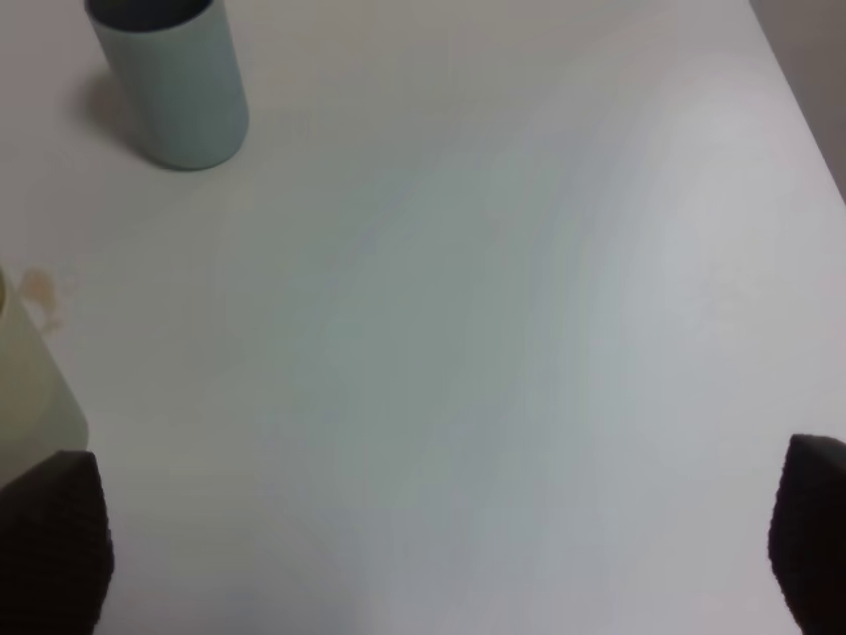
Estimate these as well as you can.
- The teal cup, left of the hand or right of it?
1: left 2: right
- 1: left
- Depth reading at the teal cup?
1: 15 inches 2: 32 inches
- 1: 15 inches
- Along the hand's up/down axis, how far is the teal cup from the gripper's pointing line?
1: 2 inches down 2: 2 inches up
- 2: 2 inches up
